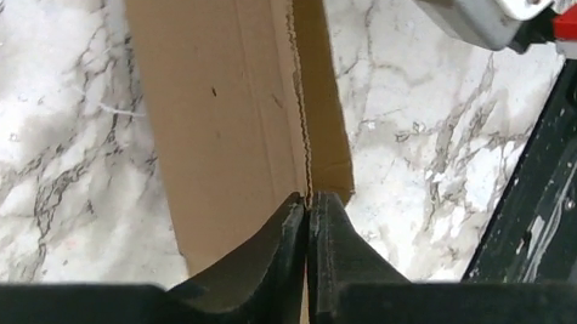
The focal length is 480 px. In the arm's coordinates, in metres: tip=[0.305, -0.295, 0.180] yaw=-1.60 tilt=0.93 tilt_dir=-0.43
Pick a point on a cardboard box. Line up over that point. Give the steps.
Cardboard box: pixel (225, 6)
Going straight down, the gripper lands at: (263, 186)
Offset right in the picture ≈ -0.016 m
Offset up in the picture ≈ 0.068 m
Picture right, in the arm's axes = (cos(yaw), sin(yaw)) = (cos(-1.60), sin(-1.60)) = (-0.029, -1.000)
Picture up, in the arm's axes = (-sin(yaw), cos(yaw)) = (1.000, -0.029)
Move = offset right · picture right + offset up · picture up = -0.016 · (-0.029, -1.000) + 0.068 · (1.000, -0.029) = (0.068, 0.014) m
New position = tip + move = (0.305, -0.295) + (0.068, 0.014) = (0.373, -0.281) m
Length of the move = √(0.068² + 0.014²) = 0.069 m
Lined up to begin with (within 0.02 m)? 0.069 ≥ 0.02, so no
